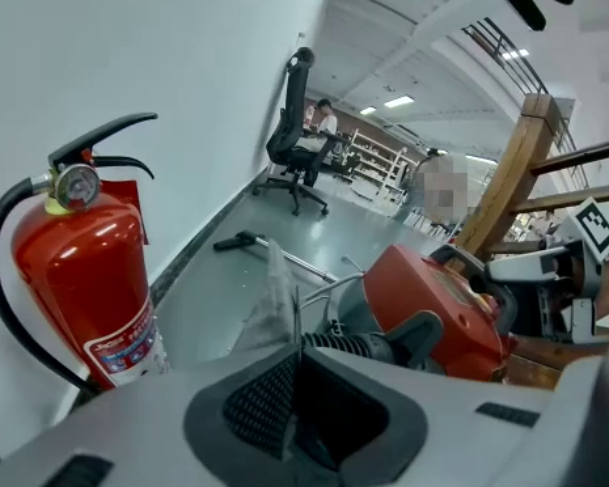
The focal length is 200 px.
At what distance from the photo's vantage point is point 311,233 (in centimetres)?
127.3

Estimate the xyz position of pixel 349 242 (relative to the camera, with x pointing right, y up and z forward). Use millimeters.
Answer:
(317, 6, 1386)

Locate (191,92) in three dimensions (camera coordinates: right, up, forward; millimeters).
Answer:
(-245, 338, 340)

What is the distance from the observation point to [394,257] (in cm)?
21.2

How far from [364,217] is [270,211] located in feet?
4.264

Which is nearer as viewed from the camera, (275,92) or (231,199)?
(231,199)

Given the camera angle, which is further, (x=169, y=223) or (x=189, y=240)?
(x=189, y=240)

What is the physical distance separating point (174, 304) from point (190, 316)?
63mm

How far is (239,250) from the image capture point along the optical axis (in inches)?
32.06

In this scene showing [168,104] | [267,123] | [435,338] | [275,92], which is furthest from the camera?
[267,123]

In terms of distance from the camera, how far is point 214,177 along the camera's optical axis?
2.246 ft

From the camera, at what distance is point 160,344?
0.241 meters

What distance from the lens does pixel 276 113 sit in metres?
1.525

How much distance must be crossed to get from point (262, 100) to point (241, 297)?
40.58 inches

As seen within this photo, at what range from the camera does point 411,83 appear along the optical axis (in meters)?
3.023

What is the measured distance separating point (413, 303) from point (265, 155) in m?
1.934

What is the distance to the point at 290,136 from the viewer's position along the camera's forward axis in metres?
1.235
